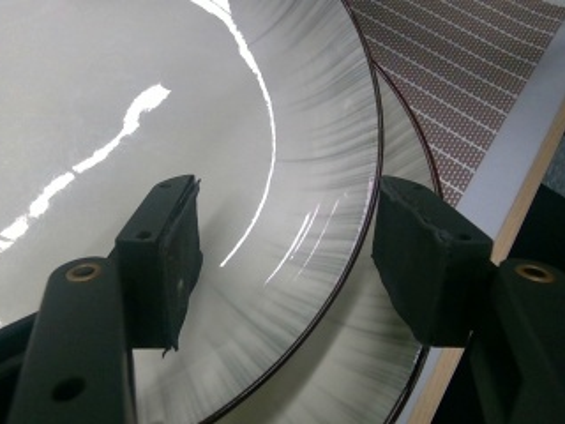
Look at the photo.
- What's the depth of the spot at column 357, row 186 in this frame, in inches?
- About 4.5 in
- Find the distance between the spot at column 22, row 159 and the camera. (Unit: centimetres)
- About 13.9 cm
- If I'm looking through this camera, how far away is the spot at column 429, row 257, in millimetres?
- About 79 mm
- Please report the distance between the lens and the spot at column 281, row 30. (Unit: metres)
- About 0.156 m
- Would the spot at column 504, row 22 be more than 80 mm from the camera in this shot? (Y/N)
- Y
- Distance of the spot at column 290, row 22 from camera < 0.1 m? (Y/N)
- N
